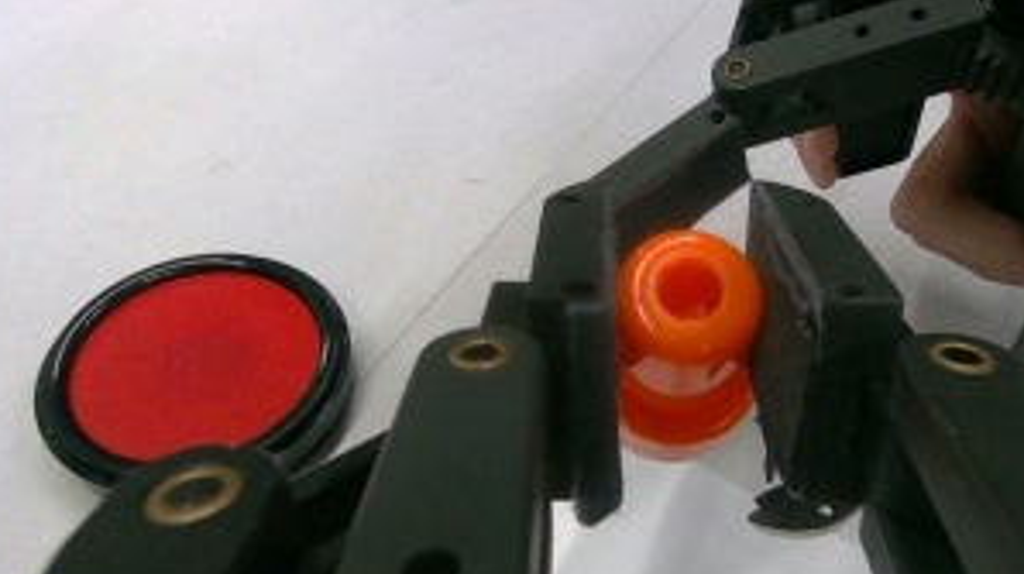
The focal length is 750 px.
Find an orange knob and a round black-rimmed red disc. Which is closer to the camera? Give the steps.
Orange knob: pixel (692, 304), depth: about 10.3 cm
Round black-rimmed red disc: pixel (197, 359), depth: about 17.7 cm
Comparison: 10.3 < 17.7
Closer: orange knob
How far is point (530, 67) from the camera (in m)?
0.293
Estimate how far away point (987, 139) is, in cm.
17.5
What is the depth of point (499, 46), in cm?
29.9
